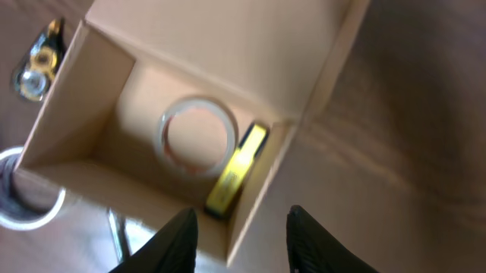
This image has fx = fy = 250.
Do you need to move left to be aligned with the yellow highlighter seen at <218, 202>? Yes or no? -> yes
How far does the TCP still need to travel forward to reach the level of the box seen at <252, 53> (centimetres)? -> 14.1 cm
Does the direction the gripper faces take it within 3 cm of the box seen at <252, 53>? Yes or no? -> no
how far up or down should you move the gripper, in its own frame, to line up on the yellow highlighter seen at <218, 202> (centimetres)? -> down: 12.2 cm
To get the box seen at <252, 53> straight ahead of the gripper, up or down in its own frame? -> up
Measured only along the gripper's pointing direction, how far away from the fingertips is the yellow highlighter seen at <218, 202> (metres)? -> 0.161 m
